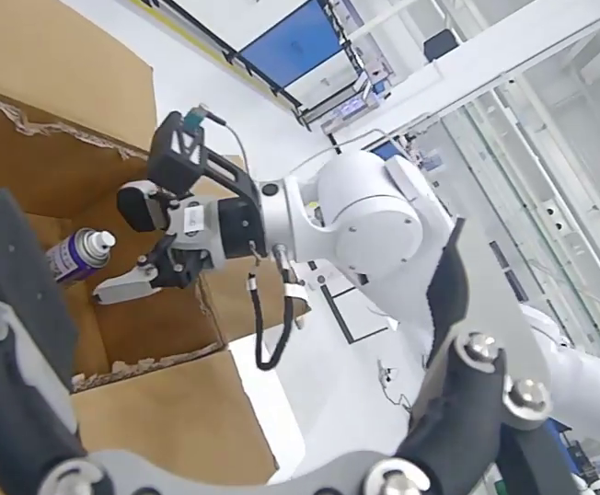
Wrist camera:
Which of point (x=329, y=402) and point (x=398, y=190) is the camera farther from?
(A) point (x=329, y=402) (B) point (x=398, y=190)
A
Point (x=292, y=142) vs point (x=131, y=201): is the first one nearer the camera?
(A) No (B) Yes
A
Please tell me the depth of point (x=525, y=26) as seen from the camera.
(A) 2.6 m (B) 4.5 m
B
